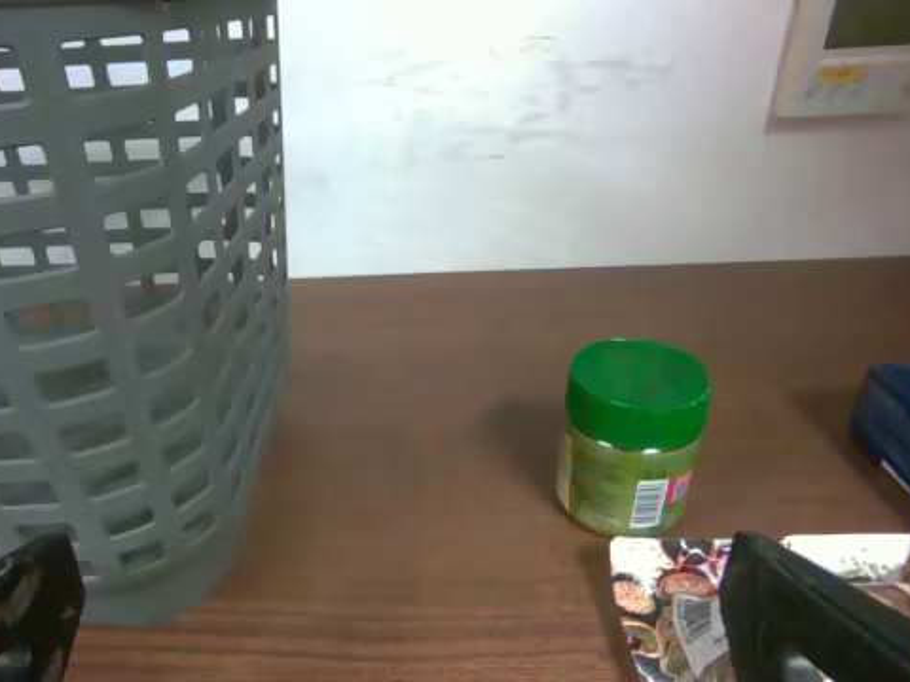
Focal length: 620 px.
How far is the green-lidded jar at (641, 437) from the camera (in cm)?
27.5
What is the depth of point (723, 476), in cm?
34.9
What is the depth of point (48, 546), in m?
0.083
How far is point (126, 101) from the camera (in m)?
0.170
